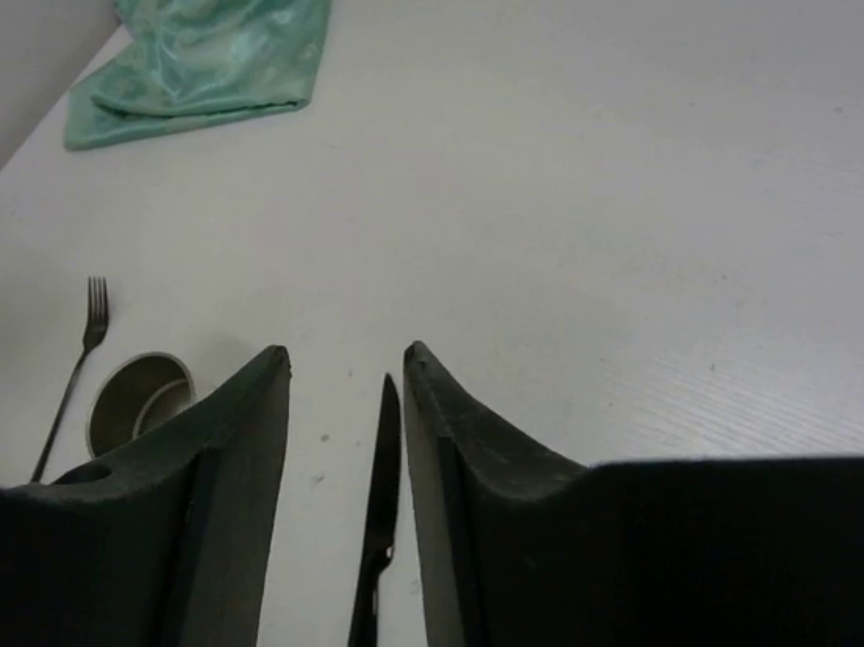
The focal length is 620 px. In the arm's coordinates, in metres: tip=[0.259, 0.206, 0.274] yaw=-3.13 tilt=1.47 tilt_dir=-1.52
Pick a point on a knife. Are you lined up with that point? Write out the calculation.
Knife: at (383, 502)
Where the gripper would land if it went straight down: (509, 541)
Error right in the picture ≈ -0.074 m
Error up in the picture ≈ 0.027 m
Picture right, in the arm's axes = (cos(yaw), sin(yaw)) = (cos(-3.13), sin(-3.13)) = (-1.000, -0.012)
Picture up, in the arm's axes = (-sin(yaw), cos(yaw)) = (0.012, -1.000)
Move = error right * picture right + error up * picture up = -0.074 * (-1.000, -0.012) + 0.027 * (0.012, -1.000) = (0.074, -0.026) m
Target = tip + move = (0.259, 0.206) + (0.074, -0.026) = (0.333, 0.180) m
Length of the move = sqrt(0.074^2 + (-0.026)^2) = 0.078 m
Lined up (within 0.02 m)? 0.078 >= 0.02, so no
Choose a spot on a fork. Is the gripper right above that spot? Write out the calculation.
Fork: at (99, 311)
Where the gripper would land if it went straight down: (509, 541)
Error right in the picture ≈ -0.324 m
Error up in the picture ≈ 0.203 m
Picture right, in the arm's axes = (cos(yaw), sin(yaw)) = (cos(-3.13), sin(-3.13)) = (-1.000, -0.012)
Picture up, in the arm's axes = (-sin(yaw), cos(yaw)) = (0.012, -1.000)
Move = error right * picture right + error up * picture up = -0.324 * (-1.000, -0.012) + 0.203 * (0.012, -1.000) = (0.326, -0.199) m
Target = tip + move = (0.259, 0.206) + (0.326, -0.199) = (0.585, 0.007) m
Length of the move = sqrt(0.326^2 + (-0.199)^2) = 0.382 m
Lined up (within 0.02 m)? 0.382 >= 0.02, so no
